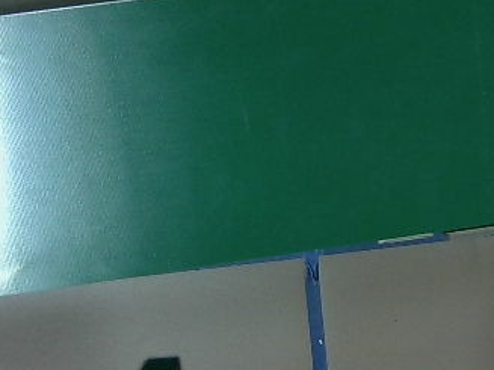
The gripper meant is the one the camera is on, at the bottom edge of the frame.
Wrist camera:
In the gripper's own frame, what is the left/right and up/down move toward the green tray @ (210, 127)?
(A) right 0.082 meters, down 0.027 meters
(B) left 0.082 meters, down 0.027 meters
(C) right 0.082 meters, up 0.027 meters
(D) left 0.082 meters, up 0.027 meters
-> (D)
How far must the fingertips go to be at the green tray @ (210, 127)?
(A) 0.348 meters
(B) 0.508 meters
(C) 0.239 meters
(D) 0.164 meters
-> (C)
